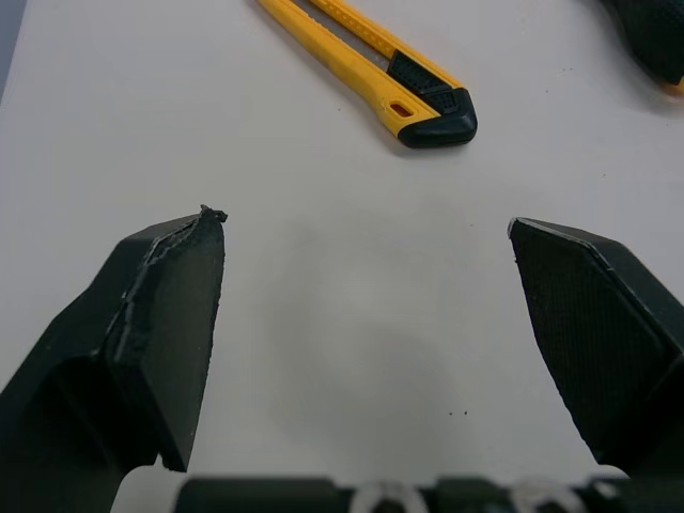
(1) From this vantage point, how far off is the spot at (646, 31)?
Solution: roughly 19.3 cm
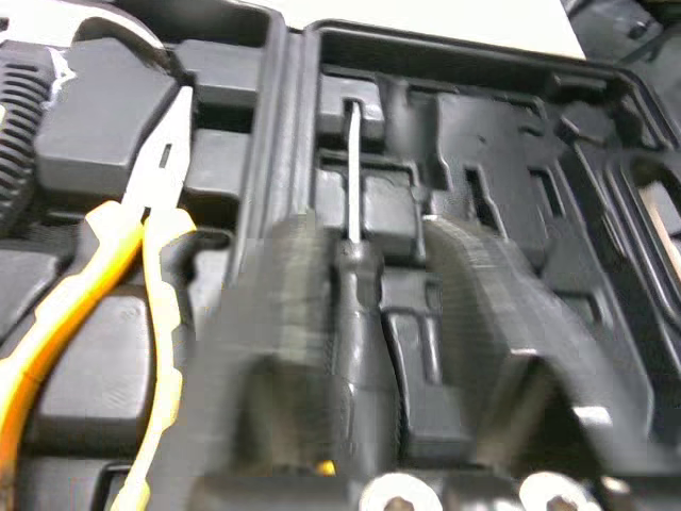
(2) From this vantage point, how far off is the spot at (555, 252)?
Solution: roughly 17.9 cm
